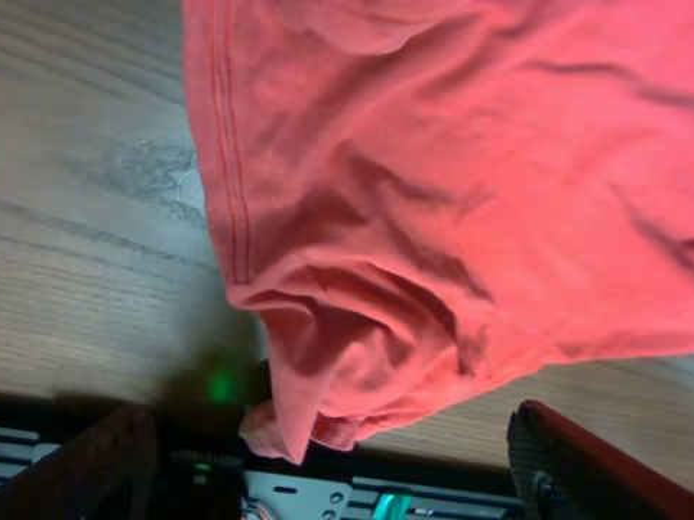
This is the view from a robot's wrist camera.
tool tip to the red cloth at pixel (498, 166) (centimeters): 18
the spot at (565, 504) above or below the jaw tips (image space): below
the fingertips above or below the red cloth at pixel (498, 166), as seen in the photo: below
